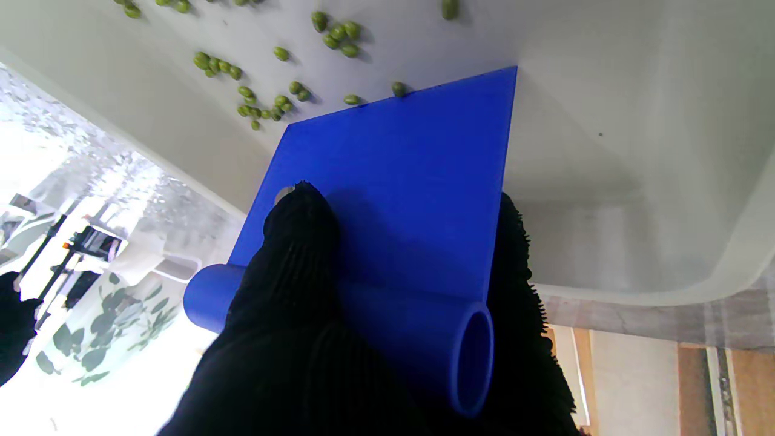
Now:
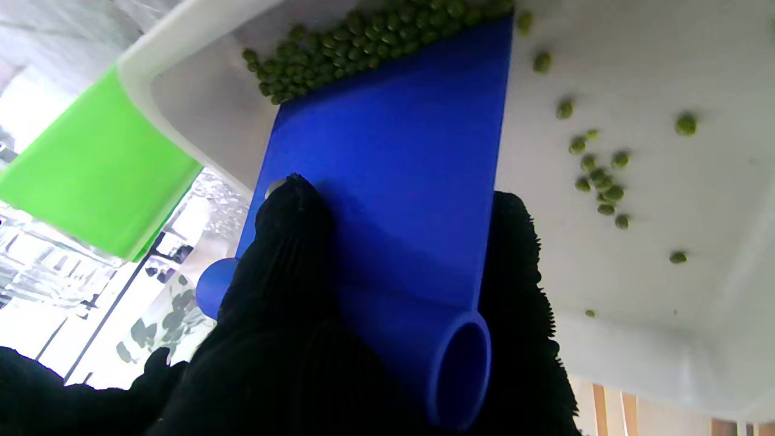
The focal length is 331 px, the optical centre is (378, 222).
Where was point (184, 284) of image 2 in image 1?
[115, 283]
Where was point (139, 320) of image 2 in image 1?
[63, 325]
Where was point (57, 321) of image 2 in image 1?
out of view
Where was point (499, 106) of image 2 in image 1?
moved
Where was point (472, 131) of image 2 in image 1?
moved
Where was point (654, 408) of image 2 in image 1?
[610, 344]
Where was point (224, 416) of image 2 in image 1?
on the gripper
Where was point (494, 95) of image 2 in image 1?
moved
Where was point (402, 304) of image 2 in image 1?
on the gripper
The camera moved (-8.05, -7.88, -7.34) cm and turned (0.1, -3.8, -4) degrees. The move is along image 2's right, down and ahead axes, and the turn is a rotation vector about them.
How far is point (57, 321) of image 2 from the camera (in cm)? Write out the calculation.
Same point in image 1: out of view, so can't triangulate
Depth ~ 109.9 cm
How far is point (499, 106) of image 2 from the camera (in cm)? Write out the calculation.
Same point in image 1: it moved, so can't triangulate
Depth ~ 8.5 cm
